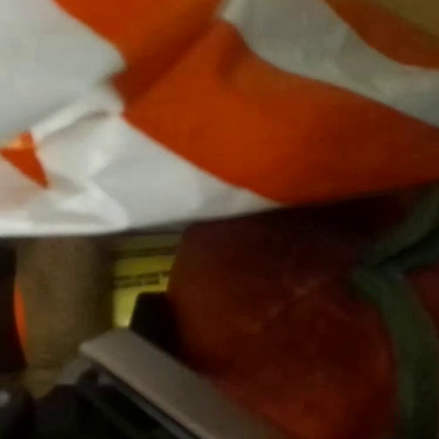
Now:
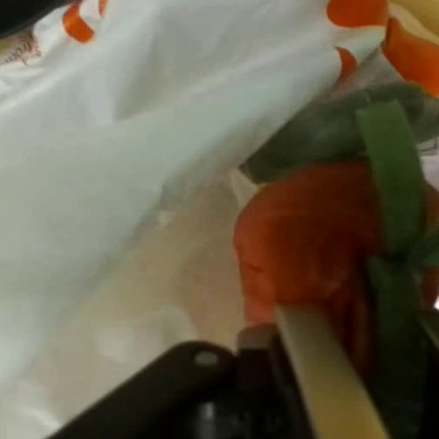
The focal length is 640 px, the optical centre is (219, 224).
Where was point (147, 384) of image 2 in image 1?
on the gripper
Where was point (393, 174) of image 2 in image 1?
moved
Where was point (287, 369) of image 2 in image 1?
on the gripper
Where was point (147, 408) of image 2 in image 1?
on the gripper
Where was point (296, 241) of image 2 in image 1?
moved
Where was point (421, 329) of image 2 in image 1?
on the gripper
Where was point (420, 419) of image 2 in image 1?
on the gripper
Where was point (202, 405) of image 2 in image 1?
on the gripper
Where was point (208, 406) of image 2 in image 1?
on the gripper
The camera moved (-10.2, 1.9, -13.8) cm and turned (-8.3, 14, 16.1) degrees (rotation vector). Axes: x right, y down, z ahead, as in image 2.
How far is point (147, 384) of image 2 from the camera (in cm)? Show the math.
Same point in image 1: it moves with the camera, so can't triangulate
Depth ≈ 10.9 cm
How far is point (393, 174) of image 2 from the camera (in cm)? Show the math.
Same point in image 1: it moved, so can't triangulate
Depth ≈ 12.9 cm
